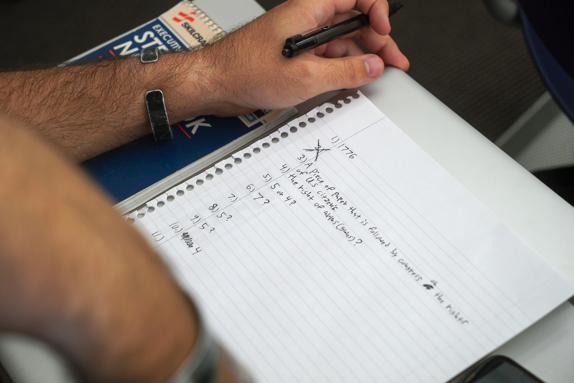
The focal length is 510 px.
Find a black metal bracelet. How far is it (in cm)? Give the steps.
Position in the image: (157, 102)
Endpoints: (147, 49), (161, 139)
Apparent span = √((161 - 147)² + (139 - 49)²) = 91 px
True span ≈ 7.5 cm
Depth = focal length · true span / apparent span = 510 · 7.5 / 91 = 42.0 cm
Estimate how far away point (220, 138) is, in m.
0.416
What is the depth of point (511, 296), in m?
0.312
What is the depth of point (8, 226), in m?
0.194
